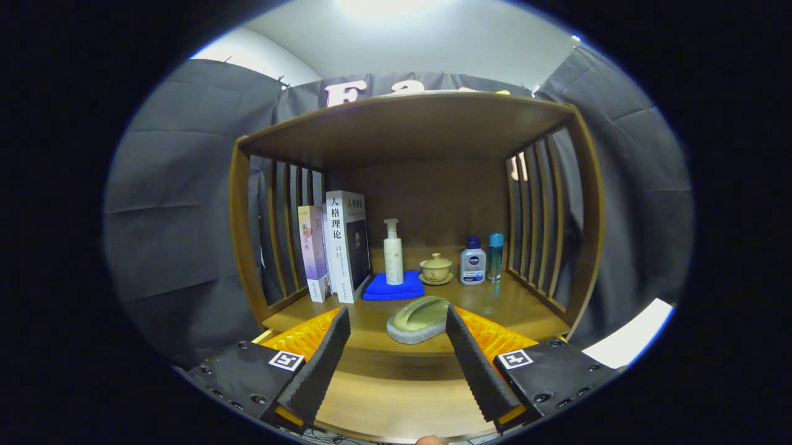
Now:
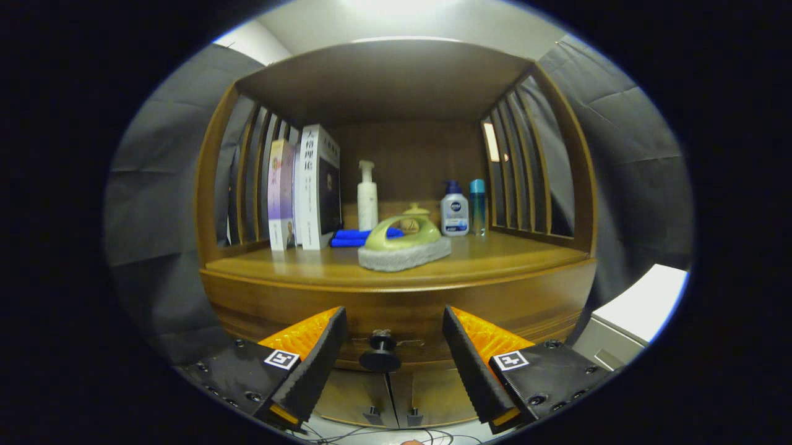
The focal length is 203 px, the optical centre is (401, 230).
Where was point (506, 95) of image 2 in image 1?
[535, 142]
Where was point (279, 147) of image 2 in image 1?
[306, 213]
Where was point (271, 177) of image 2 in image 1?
[304, 239]
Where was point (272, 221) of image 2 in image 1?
[310, 280]
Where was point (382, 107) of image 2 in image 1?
[403, 154]
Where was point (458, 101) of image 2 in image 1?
[481, 146]
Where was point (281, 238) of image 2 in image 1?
[319, 293]
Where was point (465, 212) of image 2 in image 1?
[482, 265]
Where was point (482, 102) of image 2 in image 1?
[508, 147]
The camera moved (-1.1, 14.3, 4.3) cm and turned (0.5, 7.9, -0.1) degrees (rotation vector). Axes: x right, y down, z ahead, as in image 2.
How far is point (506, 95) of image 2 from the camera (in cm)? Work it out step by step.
In image 1: (535, 142)
Lens distortion: too large to triangulate
Estimated depth: about 30.4 cm
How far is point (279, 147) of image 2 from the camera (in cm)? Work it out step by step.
In image 1: (306, 213)
Lens distortion: too large to triangulate
Estimated depth: about 30.0 cm
